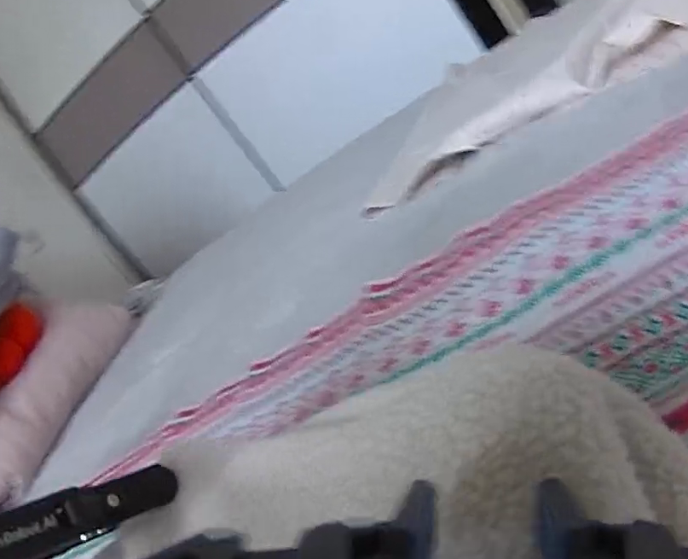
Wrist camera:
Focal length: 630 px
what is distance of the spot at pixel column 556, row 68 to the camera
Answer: It's roughly 0.676 metres from the lens.
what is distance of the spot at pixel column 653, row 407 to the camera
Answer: It's roughly 0.236 metres from the lens.
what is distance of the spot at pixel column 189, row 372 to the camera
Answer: It's roughly 0.791 metres from the lens.
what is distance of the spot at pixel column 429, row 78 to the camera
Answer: It's roughly 1.971 metres from the lens.
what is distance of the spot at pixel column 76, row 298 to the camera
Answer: It's roughly 2.181 metres from the lens.
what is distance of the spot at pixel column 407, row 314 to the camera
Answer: It's roughly 0.481 metres from the lens.
